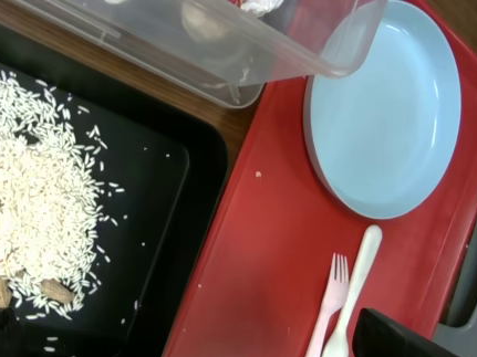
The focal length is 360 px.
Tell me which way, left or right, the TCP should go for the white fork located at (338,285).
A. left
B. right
B. right
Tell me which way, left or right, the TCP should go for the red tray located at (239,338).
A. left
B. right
B. right
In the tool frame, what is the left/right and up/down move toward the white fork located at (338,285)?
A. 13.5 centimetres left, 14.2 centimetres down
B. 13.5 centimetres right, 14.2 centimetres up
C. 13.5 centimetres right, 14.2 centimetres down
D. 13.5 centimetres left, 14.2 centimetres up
C. 13.5 centimetres right, 14.2 centimetres down
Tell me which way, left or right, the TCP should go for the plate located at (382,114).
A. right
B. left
A. right
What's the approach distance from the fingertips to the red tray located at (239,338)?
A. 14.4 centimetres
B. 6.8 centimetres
A. 14.4 centimetres
